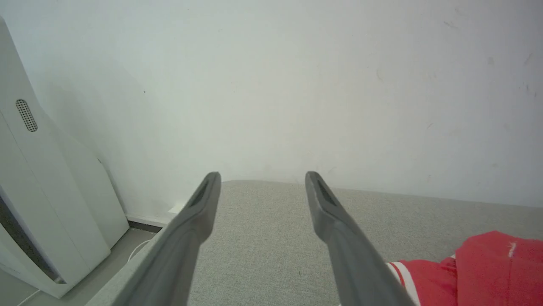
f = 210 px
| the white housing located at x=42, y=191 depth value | 53.4 cm. |
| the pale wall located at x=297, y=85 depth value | 49.8 cm. |
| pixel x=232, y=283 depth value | 24.6 cm. |
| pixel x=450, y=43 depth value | 38.6 cm. |
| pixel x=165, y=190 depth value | 76.9 cm. |
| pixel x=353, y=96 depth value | 47.4 cm. |
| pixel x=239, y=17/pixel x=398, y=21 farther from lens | Pixel x=239, y=17. |
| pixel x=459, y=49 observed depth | 38.6 cm. |
